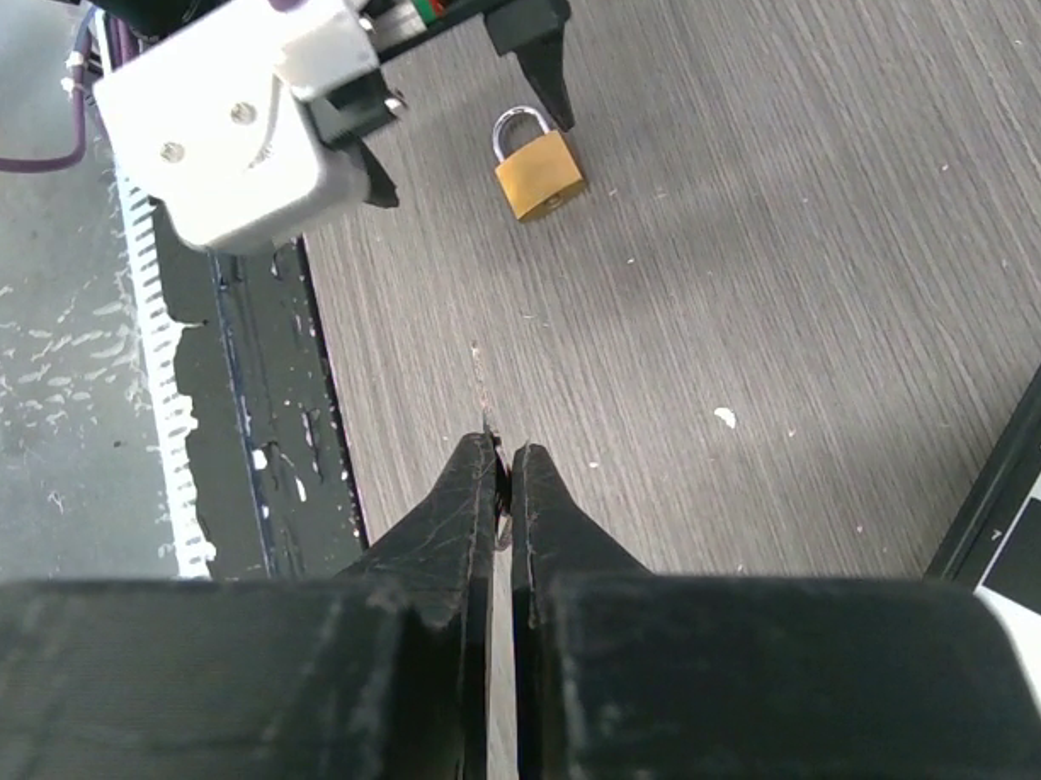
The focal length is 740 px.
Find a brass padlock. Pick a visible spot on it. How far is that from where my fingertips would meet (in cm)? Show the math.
Where the fingertips would meet: pixel (506, 458), depth ≈ 14.9 cm
Brass padlock: pixel (540, 175), depth ≈ 34.8 cm
Forward = object depth - fingertip depth = 34.8 - 14.9 = 19.9 cm
Right of the fingertips ≈ 1.2 cm
Down from the fingertips ≈ -11.1 cm
Distance = √(forward² + right² + down²) = √(19.9² + 1.2² + (-11.1)²) = 22.8 cm
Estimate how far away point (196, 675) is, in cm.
3.2
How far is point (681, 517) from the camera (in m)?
0.318
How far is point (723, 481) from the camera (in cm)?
31.3
